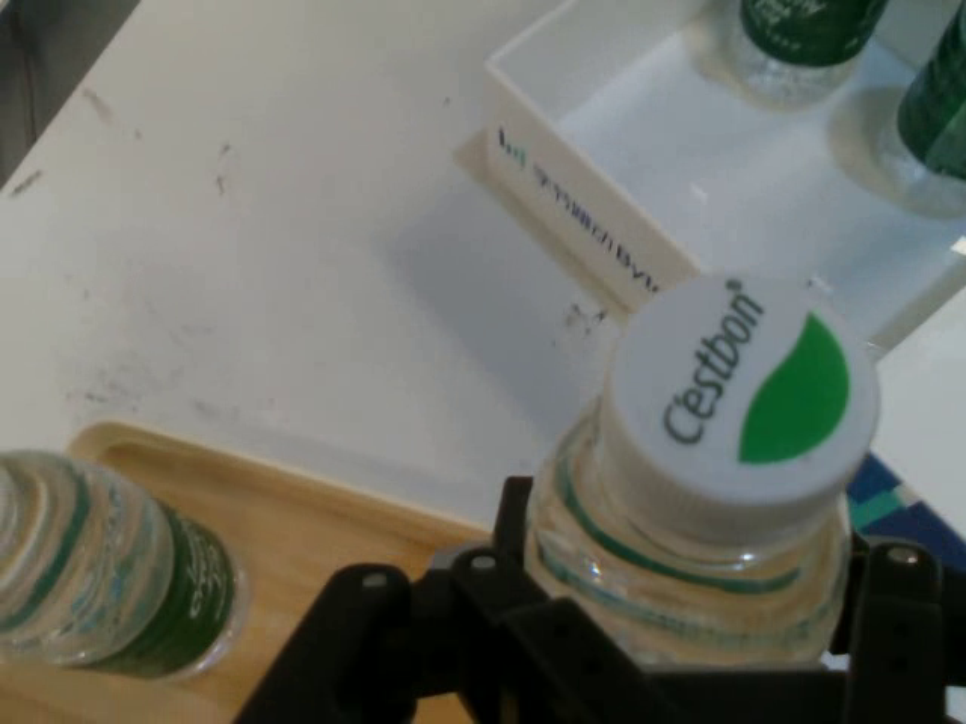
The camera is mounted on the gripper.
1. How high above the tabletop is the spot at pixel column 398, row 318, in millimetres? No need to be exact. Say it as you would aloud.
zero millimetres
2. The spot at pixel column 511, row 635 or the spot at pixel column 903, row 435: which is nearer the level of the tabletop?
the spot at pixel column 903, row 435
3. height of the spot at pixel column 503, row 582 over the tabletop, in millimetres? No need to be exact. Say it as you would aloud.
two hundred sixty-three millimetres
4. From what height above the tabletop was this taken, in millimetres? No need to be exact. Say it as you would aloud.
three hundred ninety-four millimetres
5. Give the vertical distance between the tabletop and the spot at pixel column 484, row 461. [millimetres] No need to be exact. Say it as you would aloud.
zero millimetres
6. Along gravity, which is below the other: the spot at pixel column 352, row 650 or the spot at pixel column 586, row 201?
the spot at pixel column 586, row 201
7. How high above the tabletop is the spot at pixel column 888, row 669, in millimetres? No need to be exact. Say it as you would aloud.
two hundred eighty-four millimetres
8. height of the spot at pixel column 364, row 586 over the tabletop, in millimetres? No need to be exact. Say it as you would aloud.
two hundred sixty-two millimetres
